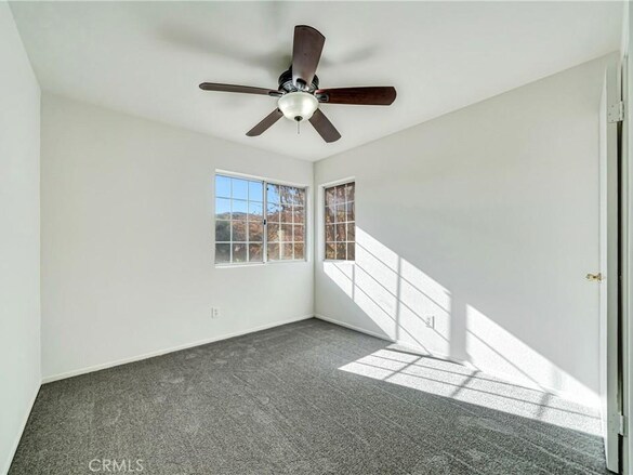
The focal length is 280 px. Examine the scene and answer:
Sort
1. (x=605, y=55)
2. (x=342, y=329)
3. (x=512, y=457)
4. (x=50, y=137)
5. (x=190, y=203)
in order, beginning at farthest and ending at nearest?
(x=342, y=329) > (x=190, y=203) > (x=50, y=137) > (x=605, y=55) > (x=512, y=457)

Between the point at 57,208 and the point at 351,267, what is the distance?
127 inches

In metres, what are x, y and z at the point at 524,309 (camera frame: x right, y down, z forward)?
(1.74, 0.61, 2.40)

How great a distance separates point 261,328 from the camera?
12.5 feet

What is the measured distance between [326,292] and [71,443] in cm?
312

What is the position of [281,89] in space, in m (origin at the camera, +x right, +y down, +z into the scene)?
(-0.25, -1.06, 2.01)

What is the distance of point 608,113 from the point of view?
4.91 feet

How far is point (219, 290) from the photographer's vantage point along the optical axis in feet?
11.3

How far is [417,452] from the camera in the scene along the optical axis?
163 cm

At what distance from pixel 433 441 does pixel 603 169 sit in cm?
199

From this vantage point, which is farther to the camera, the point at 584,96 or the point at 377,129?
the point at 377,129

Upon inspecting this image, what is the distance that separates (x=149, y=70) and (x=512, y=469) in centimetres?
347

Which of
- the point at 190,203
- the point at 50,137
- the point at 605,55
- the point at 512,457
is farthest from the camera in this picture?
the point at 190,203

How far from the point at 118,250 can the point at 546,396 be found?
12.9ft

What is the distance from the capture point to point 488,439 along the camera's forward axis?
68.4 inches

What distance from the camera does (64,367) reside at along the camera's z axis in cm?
244

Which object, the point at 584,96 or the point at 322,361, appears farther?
the point at 322,361

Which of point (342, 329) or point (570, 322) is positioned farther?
point (342, 329)

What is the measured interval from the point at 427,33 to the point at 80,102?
2.97 metres

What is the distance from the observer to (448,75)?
7.40 ft

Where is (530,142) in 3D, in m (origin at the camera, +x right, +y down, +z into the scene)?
(1.78, -0.79, 2.38)

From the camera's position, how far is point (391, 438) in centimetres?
175

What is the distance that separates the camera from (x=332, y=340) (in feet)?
11.4
